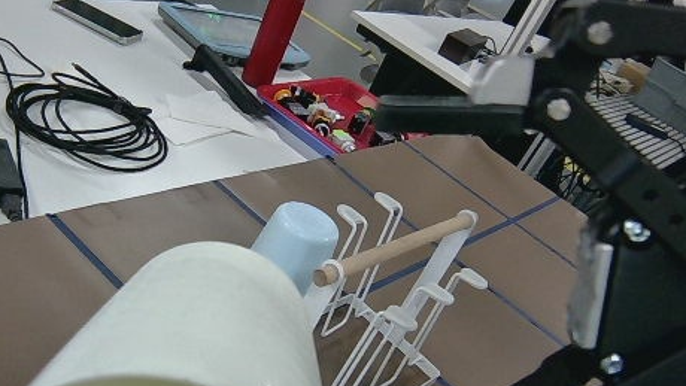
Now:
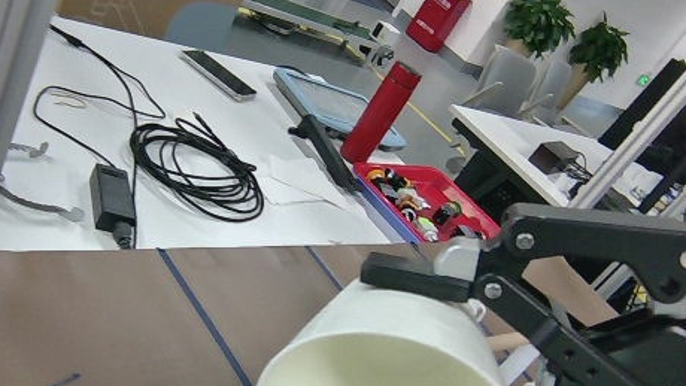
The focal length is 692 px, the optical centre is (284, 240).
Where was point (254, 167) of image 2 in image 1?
[149, 110]
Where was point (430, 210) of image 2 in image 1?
[344, 121]
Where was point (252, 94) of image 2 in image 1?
[138, 34]
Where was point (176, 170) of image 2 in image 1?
[63, 128]
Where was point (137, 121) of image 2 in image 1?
[13, 84]
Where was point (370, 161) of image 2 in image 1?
[275, 82]
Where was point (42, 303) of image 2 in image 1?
out of view
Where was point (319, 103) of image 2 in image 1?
[212, 32]
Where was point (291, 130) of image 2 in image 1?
[186, 65]
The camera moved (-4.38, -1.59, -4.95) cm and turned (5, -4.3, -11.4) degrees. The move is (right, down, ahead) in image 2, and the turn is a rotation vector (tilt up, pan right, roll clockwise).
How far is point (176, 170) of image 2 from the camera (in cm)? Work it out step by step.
Same point in image 1: (63, 128)
Lens distortion: small
Corrected for the turn = (63, 128) rotated by (-5, 4.3, 11.4) degrees = (141, 156)
Disparity in x = 141 - 176 = -35 px
Pixels from centre = 141 - 284 = -143 px
Depth = (focal length * move right - pixels from centre * move ahead) / disparity = (692 * (-4.38) - (-143) * (-4.95)) / (-35) = (-3030.96 - 707.85) / (-35) = -3738.81 / (-35) = 106.8 cm
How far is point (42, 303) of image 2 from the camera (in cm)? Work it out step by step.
Same point in image 1: out of view, so can't triangulate
Estimated depth ≈ 62.9 cm
